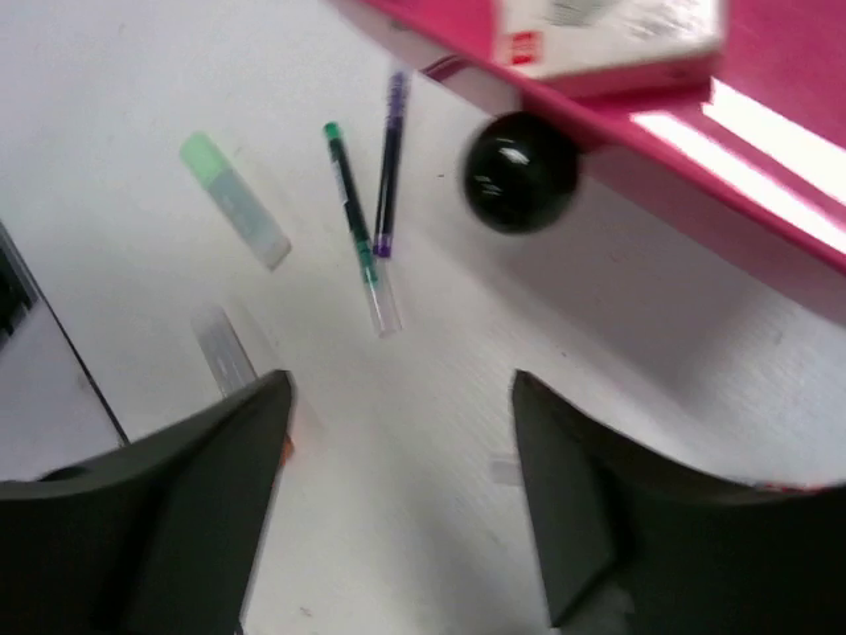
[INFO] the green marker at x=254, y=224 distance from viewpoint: 13.5 inches
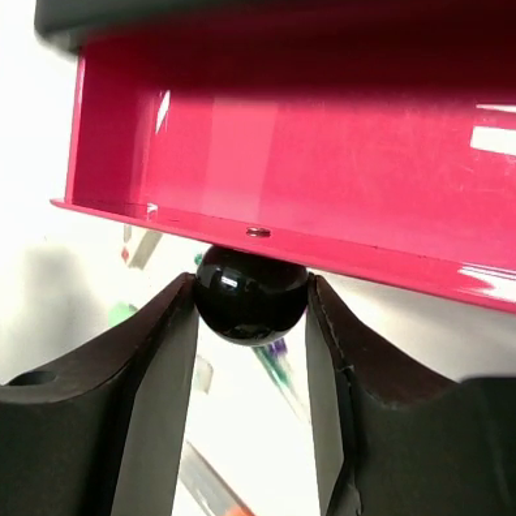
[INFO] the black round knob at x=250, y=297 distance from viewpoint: 5.0 inches
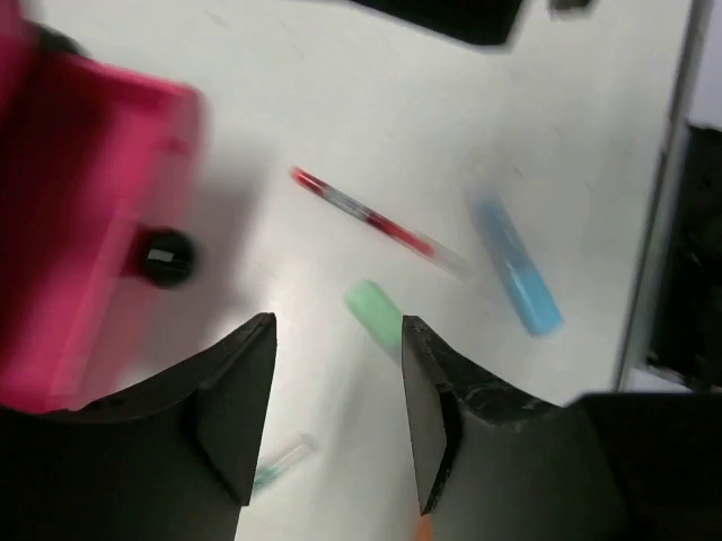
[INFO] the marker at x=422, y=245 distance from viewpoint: 12.6 inches
